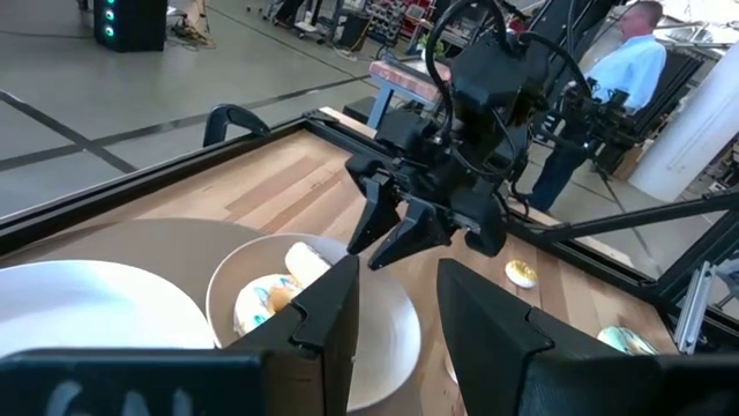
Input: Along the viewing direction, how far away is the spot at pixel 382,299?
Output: Approximately 0.4 m.
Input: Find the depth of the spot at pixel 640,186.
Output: Approximately 4.8 m.
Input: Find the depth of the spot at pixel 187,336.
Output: Approximately 0.3 m.
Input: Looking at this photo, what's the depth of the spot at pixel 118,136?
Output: Approximately 2.2 m.
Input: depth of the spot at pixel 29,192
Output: Approximately 1.6 m.
